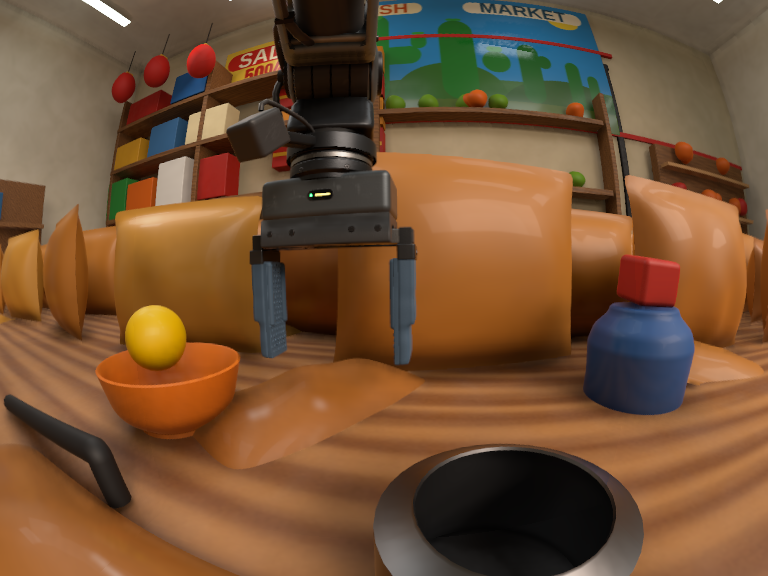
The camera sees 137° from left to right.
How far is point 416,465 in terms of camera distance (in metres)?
0.098

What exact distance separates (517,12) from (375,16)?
3.650 m

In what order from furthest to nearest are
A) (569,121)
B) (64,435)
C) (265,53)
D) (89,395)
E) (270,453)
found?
(265,53) > (569,121) > (89,395) > (270,453) > (64,435)

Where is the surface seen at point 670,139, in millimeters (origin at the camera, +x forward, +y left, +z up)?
(2108, -2963, 1536)

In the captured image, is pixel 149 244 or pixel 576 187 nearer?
pixel 149 244

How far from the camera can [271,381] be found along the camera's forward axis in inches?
9.89

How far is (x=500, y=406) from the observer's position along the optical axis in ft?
0.817

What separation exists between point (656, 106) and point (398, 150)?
2.868 metres

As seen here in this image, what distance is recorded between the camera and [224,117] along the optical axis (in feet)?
7.785

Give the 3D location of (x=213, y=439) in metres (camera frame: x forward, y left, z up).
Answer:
(0.176, 0.113, -0.101)

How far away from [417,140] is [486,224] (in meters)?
2.526

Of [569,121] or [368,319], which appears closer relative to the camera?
[368,319]

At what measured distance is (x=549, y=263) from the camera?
12.42 inches

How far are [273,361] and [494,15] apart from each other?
363.6cm

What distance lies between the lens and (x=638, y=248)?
11.36 inches

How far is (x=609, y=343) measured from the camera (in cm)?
22.0

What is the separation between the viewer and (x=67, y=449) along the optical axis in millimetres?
96

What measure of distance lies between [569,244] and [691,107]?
4.171m

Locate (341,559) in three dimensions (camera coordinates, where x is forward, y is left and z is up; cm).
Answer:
(9.8, 1.8, -11.2)

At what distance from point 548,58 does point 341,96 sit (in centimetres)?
330.6

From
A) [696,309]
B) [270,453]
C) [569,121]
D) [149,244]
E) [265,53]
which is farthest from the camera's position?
[265,53]

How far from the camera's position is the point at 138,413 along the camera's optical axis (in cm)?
15.0

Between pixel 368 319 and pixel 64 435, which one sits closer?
pixel 64 435
